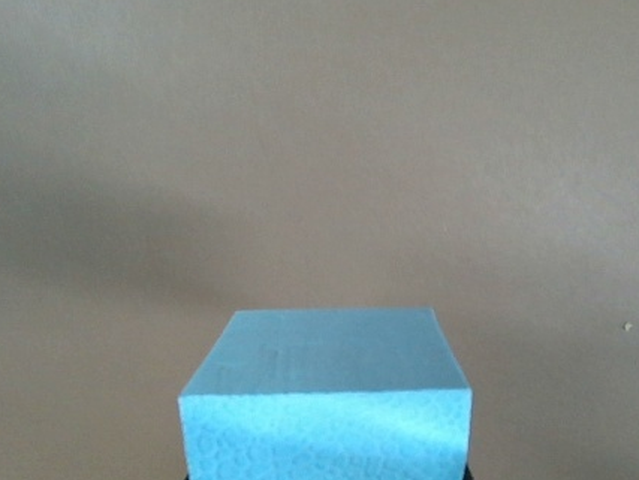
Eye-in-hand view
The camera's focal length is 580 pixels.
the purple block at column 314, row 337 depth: No purple block in this image
